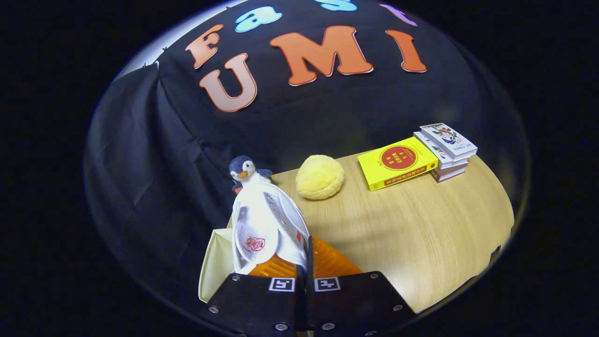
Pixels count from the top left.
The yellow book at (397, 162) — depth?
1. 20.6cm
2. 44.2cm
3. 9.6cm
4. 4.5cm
2.
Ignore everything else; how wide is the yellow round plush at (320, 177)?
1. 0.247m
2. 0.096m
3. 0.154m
3.
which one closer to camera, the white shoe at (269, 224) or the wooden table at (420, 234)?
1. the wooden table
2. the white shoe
2.
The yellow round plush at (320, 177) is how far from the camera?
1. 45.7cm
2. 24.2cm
1.
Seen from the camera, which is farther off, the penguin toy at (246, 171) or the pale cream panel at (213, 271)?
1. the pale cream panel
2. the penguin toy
2.
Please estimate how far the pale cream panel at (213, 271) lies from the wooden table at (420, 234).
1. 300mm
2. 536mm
2.
